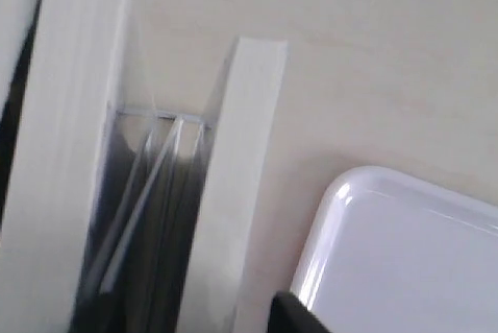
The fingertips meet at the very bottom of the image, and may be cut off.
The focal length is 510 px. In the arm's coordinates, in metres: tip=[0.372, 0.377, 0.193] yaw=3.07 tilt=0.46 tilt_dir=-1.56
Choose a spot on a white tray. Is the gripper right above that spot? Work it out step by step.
White tray: pixel (417, 271)
Where the gripper would land: (199, 330)
Error right in the picture ≈ 0.126 m
Error up in the picture ≈ 0.007 m
Picture right, in the arm's axes = (cos(yaw), sin(yaw)) = (cos(3.07), sin(3.07)) = (-0.997, 0.072)
Picture up, in the arm's axes = (-sin(yaw), cos(yaw)) = (-0.072, -0.997)
Move = error right × picture right + error up × picture up = 0.126 × (-0.997, 0.072) + 0.007 × (-0.072, -0.997) = (-0.126, 0.002) m
New position = tip + move = (0.372, 0.377) + (-0.126, 0.002) = (0.246, 0.379) m
Distance to move = √((-0.126)² + 0.002²) = 0.126 m
Lined up (within 0.02 m)? 0.126 ≥ 0.02, so no
